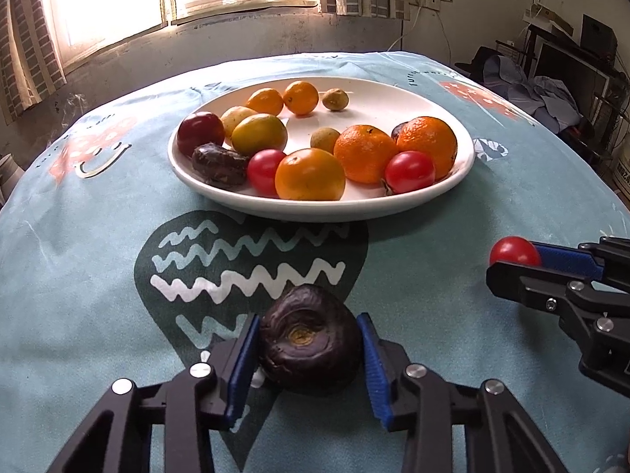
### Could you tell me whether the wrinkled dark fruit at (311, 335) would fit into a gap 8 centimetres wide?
yes

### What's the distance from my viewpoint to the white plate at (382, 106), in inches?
10.3 inches

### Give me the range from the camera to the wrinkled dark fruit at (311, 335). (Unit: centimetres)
10.2 centimetres

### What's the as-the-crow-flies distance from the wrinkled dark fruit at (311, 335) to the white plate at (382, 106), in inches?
10.3 inches

